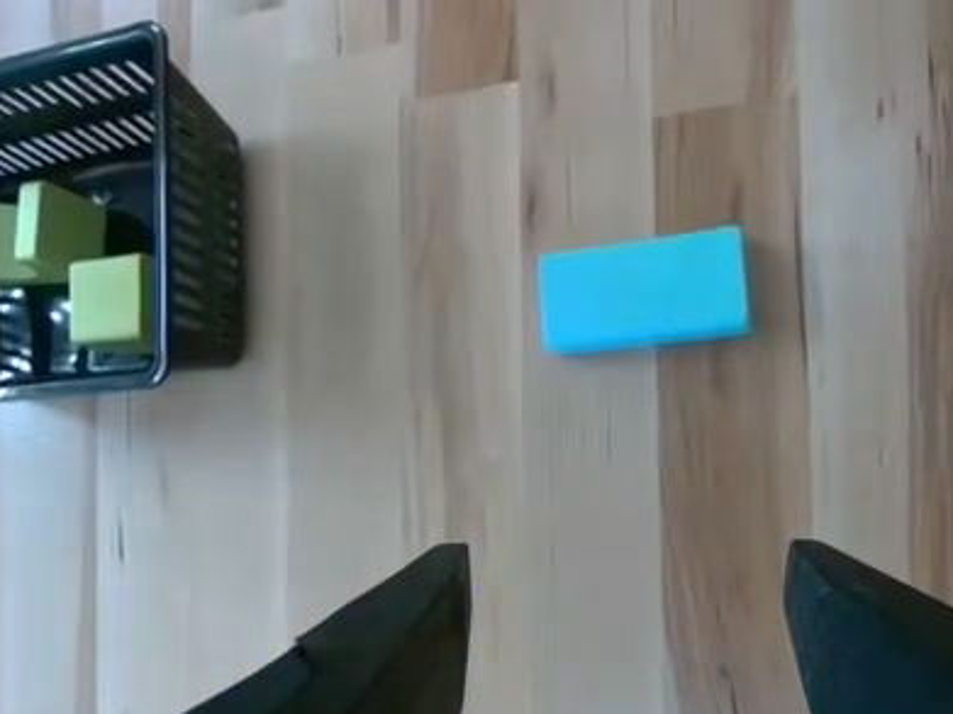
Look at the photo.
The fingertips will meet the black bin @ <81, 113> after a gripper-frame move of 18.3 cm to the left, 7.2 cm up and 20.3 cm forward.
The separation between the fingertips and the mint-teal bar @ <639, 293> measures 13.6 cm.
